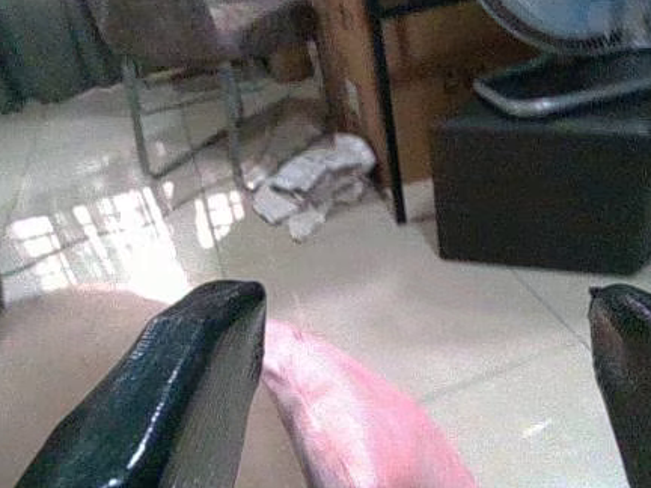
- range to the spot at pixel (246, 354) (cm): 9
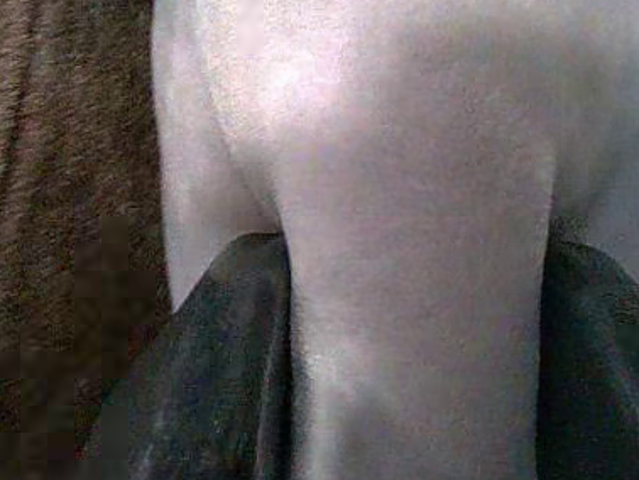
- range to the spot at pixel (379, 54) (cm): 7
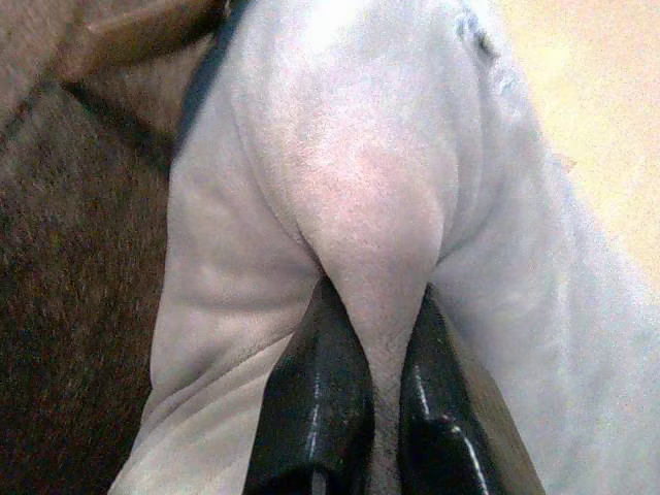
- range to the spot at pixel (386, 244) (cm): 7
